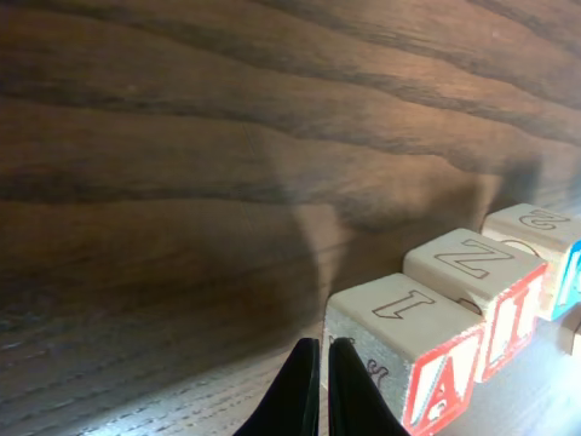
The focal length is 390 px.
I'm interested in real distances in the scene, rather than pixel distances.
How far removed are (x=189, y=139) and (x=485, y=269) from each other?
8.5 cm

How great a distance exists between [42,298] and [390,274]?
0.286ft

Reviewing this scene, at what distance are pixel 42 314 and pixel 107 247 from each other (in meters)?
0.014

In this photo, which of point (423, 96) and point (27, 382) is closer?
point (27, 382)

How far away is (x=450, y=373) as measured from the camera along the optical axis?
0.295 feet

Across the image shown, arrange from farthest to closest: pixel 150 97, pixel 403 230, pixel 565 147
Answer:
pixel 565 147 > pixel 403 230 > pixel 150 97

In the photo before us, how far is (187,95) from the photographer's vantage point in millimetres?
69

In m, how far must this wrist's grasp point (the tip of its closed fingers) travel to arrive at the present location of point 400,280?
0.034

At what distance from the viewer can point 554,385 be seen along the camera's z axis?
0.915ft

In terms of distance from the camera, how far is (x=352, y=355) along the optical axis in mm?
80

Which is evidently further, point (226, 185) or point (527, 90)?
point (527, 90)

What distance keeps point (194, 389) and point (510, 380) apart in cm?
20.1

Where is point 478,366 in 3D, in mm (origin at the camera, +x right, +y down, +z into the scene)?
(50, 39, 100)

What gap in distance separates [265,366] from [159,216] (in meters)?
0.050

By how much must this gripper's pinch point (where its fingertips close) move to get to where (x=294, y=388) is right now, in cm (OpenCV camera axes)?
(-0.6, -0.5, -2.7)

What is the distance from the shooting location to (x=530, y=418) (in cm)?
26.5

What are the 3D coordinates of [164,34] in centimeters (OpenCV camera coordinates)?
(-2.0, -2.9, 6.4)

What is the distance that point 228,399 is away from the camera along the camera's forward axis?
0.096 meters

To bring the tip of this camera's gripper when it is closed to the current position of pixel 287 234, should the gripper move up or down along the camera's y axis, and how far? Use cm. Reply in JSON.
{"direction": "up", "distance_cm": 3.0}

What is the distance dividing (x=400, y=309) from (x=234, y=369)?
43 mm

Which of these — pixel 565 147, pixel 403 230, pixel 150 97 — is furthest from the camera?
pixel 565 147

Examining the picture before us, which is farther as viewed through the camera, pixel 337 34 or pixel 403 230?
pixel 403 230

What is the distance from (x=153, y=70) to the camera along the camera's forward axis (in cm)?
6.5

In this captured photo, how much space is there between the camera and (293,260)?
0.094 meters

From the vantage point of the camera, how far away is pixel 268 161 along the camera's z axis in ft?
0.269

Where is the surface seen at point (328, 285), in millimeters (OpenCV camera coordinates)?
(10, 18, 104)

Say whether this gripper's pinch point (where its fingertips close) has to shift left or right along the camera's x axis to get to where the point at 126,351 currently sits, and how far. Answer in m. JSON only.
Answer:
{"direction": "left", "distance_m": 0.038}
